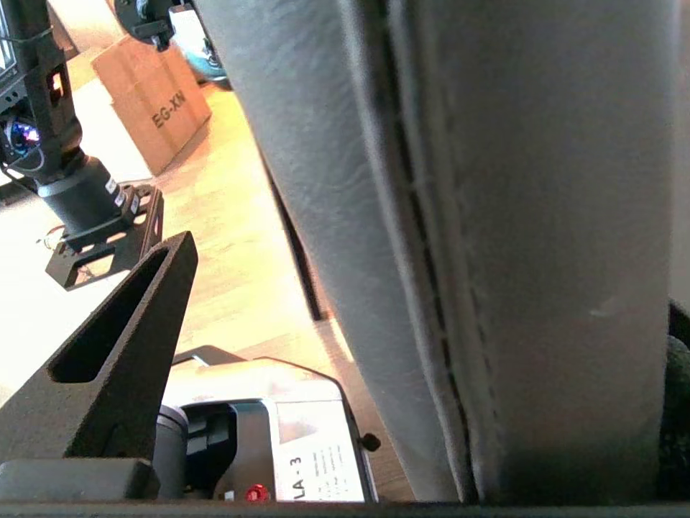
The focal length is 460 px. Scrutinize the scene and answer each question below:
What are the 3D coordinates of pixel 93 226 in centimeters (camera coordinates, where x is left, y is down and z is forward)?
(34.2, -4.4, 62.8)

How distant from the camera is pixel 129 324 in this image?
0.089 metres

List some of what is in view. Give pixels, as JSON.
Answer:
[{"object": "cardboard box", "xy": [161, 100]}, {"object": "wood floor", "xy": [226, 215]}]

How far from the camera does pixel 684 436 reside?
0.073 meters

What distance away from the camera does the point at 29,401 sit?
0.234 feet

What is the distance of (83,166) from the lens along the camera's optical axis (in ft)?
1.986

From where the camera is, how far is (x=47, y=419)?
68 mm

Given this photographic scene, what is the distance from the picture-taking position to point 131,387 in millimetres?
84

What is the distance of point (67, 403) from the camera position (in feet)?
0.232

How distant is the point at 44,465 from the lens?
2.36 inches

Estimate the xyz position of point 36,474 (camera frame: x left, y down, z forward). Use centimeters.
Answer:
(4.0, 2.8, 5.9)
